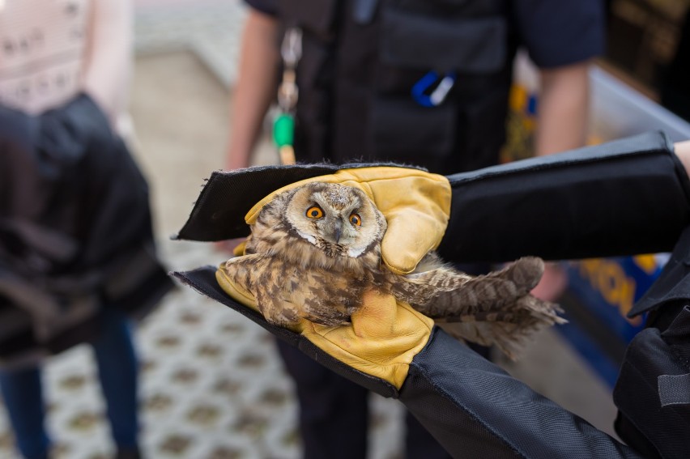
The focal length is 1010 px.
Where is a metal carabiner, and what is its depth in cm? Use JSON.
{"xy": [437, 91], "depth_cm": 125.8}
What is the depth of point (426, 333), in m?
0.880
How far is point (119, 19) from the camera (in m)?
1.427
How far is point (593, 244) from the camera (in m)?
0.967
